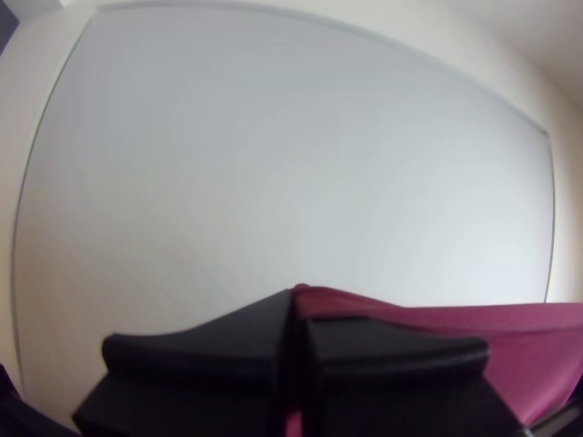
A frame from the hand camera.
How far back from the lens is point x=170, y=176? (in cm)
Answer: Approximately 56.7 cm.
For this photo, is point x=424, y=31 or point x=68, y=305 closer to the camera?
Answer: Point x=68, y=305 is the nearer one.
What is the Euclidean distance between point x=353, y=188 and point x=170, y=176? (in cm)
Answer: I get 41.1 cm.
How far would I have to move to get from point x=424, y=31 to point x=109, y=132 in a straight line? (in cm)
Answer: My estimate is 96.8 cm.
how far is it point x=384, y=295 to point x=373, y=277
(in cm)
Answer: It comes to 5.7 cm.
